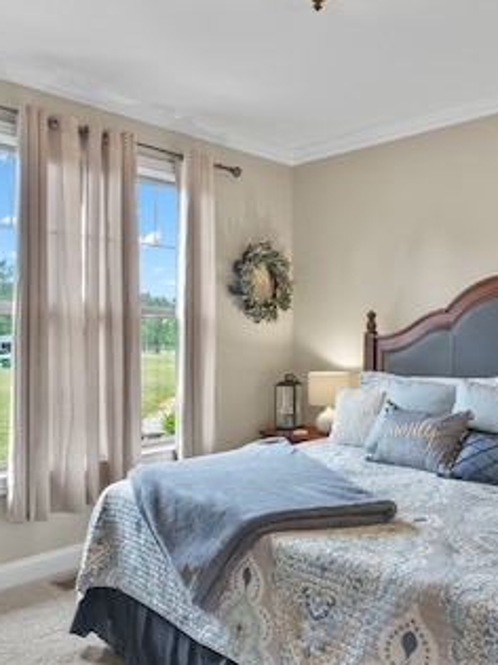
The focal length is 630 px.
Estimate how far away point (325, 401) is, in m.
4.09
